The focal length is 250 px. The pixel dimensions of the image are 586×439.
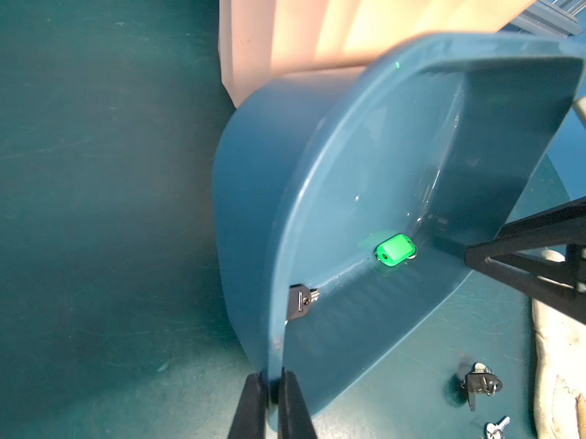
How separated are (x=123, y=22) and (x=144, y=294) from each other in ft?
0.628

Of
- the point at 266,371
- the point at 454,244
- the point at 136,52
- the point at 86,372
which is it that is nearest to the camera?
the point at 266,371

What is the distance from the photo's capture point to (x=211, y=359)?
14.3 centimetres

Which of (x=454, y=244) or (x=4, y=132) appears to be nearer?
(x=4, y=132)

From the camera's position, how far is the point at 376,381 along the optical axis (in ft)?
0.631

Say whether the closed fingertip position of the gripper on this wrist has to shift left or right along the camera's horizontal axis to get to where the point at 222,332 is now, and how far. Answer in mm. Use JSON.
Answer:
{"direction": "left", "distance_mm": 37}

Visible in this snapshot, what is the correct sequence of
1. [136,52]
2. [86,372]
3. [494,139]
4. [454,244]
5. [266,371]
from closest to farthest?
[266,371] → [86,372] → [136,52] → [494,139] → [454,244]

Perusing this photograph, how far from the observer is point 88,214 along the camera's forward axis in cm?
13.6

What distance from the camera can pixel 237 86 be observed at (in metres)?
0.175

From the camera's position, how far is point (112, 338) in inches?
4.88

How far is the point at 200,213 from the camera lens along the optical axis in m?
0.167

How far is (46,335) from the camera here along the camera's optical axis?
112 millimetres

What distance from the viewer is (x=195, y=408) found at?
0.433ft

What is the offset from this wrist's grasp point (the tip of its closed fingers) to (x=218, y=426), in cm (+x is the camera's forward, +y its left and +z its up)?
(4.2, 3.6, -5.8)

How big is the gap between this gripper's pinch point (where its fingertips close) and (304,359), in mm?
66

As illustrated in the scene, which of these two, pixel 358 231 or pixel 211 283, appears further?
pixel 358 231

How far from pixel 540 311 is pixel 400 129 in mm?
313

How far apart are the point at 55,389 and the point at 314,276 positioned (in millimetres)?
160

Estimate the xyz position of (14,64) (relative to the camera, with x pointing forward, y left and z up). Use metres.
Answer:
(0.141, 0.171, 0.090)

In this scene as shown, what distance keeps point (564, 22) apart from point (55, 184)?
71.5 cm

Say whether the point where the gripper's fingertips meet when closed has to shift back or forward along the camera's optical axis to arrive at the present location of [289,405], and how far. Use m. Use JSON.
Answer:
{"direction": "back", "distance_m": 0.019}

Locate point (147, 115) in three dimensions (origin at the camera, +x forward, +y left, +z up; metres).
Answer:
(0.170, 0.104, 0.069)

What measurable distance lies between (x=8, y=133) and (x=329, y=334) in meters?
0.226

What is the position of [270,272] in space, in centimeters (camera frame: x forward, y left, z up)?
(6.7, 0.6, -1.4)

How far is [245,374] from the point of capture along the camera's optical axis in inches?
5.83

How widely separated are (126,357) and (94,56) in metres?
0.188

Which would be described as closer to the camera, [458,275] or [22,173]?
[22,173]
